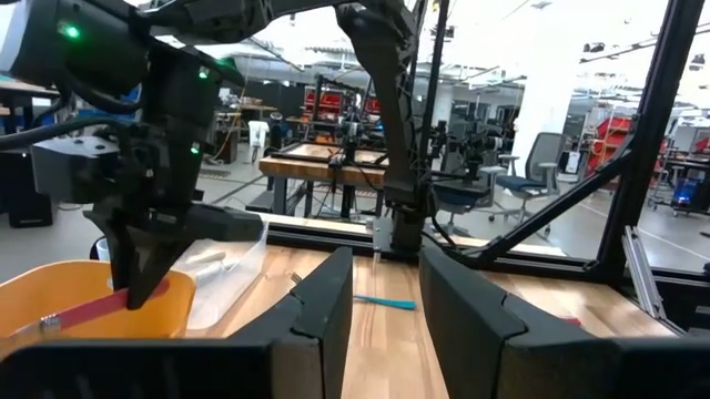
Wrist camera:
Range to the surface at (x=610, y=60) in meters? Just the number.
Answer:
4.55
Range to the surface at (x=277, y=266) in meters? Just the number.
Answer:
0.57
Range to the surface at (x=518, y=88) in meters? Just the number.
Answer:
4.68
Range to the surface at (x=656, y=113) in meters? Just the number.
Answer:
0.56
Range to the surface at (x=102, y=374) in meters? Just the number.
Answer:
0.03
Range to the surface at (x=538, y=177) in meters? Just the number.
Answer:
3.86
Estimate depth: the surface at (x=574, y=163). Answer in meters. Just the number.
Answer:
4.66
